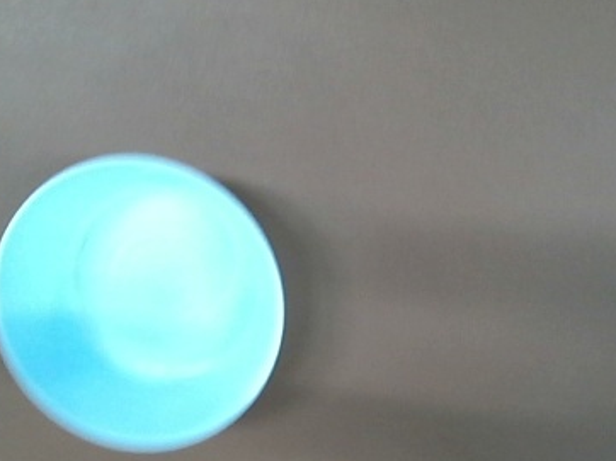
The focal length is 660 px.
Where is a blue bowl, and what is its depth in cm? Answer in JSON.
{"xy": [140, 300], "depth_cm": 30.3}
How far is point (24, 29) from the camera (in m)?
0.29
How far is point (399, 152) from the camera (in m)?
0.28
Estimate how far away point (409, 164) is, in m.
0.28
